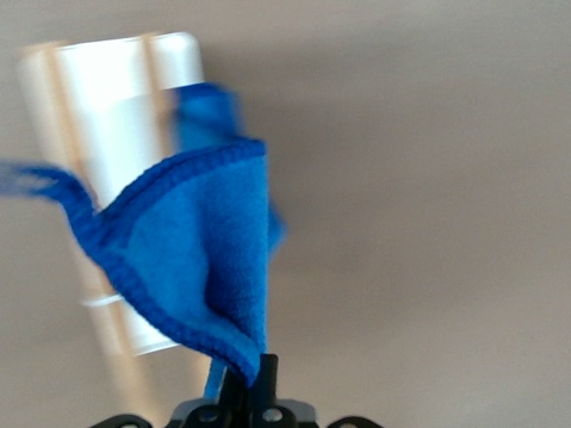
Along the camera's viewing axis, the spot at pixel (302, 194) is 15 inches out.
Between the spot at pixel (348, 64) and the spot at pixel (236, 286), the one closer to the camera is the spot at pixel (236, 286).
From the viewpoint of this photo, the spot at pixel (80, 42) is 12 inches away.
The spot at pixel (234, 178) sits 5 inches from the camera.
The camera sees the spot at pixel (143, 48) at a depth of 12 inches.
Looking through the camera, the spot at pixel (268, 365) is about 6 inches away.
